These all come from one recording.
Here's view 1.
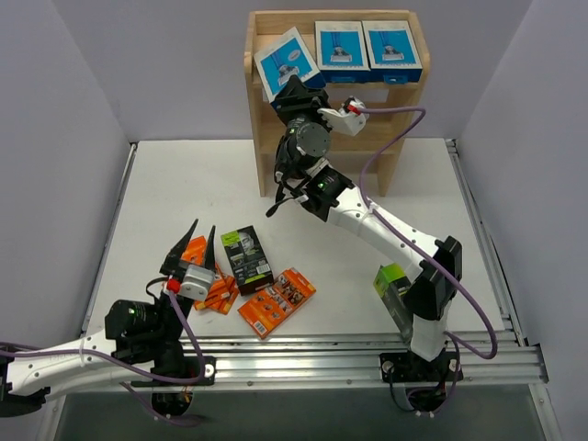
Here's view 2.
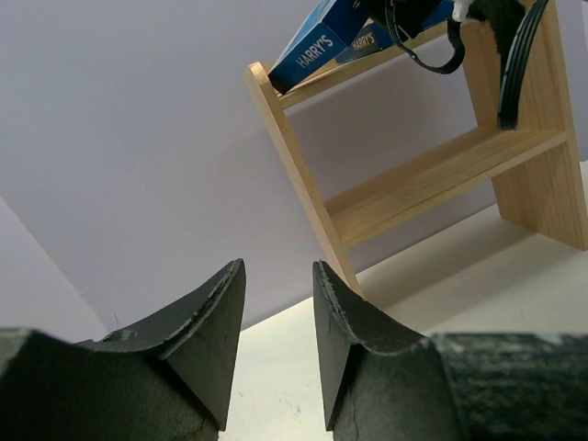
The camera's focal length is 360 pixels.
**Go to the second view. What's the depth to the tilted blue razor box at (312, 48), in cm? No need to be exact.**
37 cm.

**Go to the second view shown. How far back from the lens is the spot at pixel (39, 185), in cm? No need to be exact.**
66 cm.

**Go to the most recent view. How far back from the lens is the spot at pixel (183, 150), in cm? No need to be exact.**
69 cm.

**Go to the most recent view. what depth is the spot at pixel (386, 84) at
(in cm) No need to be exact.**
71 cm.

